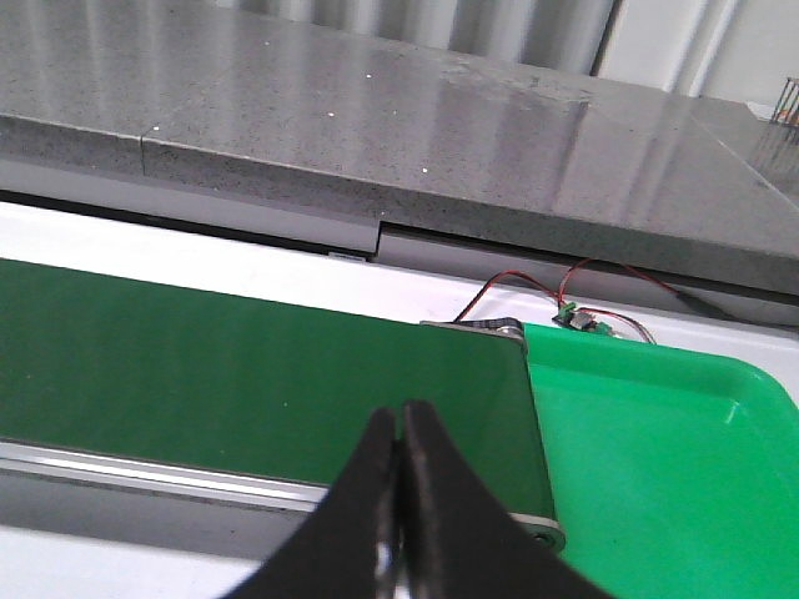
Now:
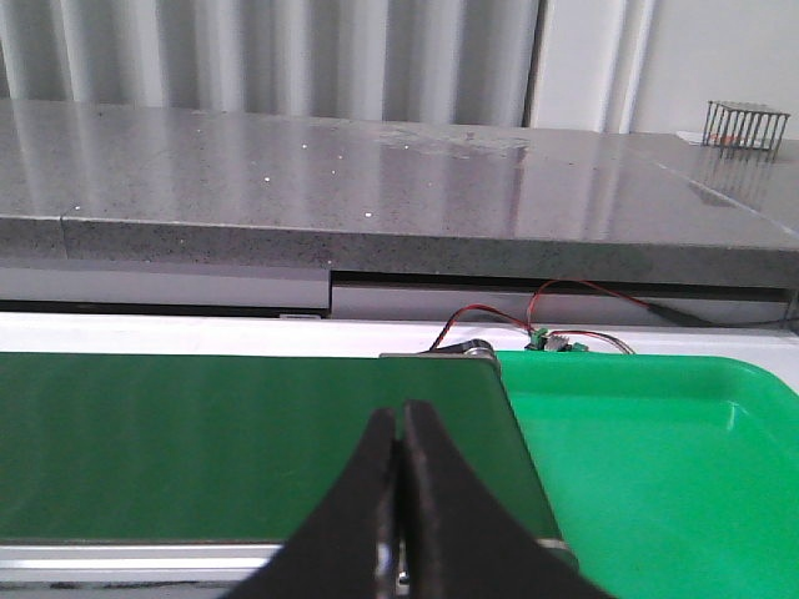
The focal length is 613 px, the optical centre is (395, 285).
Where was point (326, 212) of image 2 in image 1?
[385, 162]
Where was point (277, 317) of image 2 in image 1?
[326, 255]
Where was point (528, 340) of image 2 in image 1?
[556, 311]
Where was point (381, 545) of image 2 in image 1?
on the gripper
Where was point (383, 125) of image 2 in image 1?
[449, 56]
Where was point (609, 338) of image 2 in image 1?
[633, 323]
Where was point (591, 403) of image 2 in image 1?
[603, 383]
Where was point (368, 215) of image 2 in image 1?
[425, 171]
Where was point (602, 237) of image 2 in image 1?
[645, 224]
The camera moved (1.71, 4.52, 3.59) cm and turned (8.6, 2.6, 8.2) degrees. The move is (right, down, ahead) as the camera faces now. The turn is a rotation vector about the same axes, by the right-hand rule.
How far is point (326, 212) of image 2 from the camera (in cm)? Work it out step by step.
Match in image 1: (385, 162)
Lens distortion: small
Without the rotation = (385, 162) rotated by (-8.6, -2.6, -8.2) degrees = (347, 260)
Shift in y = 260 - 212 = 48 px
Pixels from centre = 260 - 285 = -25 px
Depth = (focal length * move down - pixels from centre * move ahead) / shift = (613 * 4.52 - (-25) * 3.59) / 48 = (2770.76 - (-89.75)) / 48 = 2860.51 / 48 = 59.6 cm
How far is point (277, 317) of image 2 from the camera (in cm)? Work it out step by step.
Match in image 1: (326, 255)
Lens distortion: small
Without the rotation = (326, 255) rotated by (-8.6, -2.6, -8.2) degrees = (300, 359)
Shift in y = 359 - 317 = 42 px
Pixels from centre = 359 - 285 = 74 px
Depth = (focal length * move down - pixels from centre * move ahead) / shift = (613 * 4.52 - 74 * 3.59) / 42 = (2770.76 - 265.66) / 42 = 2505.1 / 42 = 59.6 cm
